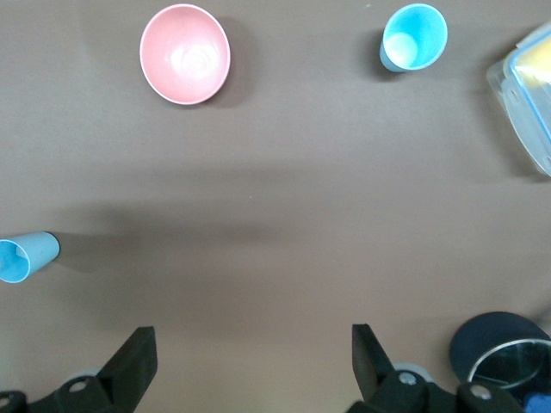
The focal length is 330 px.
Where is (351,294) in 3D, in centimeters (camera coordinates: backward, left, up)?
(-58.2, -13.0, -15.2)

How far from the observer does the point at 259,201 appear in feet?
1.84

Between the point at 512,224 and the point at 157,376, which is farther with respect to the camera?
the point at 157,376

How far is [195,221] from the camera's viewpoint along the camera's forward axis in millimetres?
582

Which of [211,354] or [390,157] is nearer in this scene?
[390,157]

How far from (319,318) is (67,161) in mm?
528

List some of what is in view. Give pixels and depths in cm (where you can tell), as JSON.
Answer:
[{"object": "pink bowl", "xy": [185, 54], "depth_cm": 50.8}, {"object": "clear plastic box", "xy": [526, 95]}]

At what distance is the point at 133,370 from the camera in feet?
0.41

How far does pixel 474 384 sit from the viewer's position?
10.0 cm

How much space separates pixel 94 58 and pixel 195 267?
1.264 ft

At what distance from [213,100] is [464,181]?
41.4 cm

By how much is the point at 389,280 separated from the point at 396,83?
318 mm

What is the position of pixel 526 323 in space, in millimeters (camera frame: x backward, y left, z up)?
(-528, -399, -186)

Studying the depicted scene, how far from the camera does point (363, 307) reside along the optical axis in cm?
58.6

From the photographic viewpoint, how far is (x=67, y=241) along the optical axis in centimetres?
61.9

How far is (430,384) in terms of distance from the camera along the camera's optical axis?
0.10 metres

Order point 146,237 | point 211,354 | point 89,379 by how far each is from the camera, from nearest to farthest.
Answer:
point 89,379 < point 146,237 < point 211,354

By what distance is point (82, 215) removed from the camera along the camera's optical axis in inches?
23.74
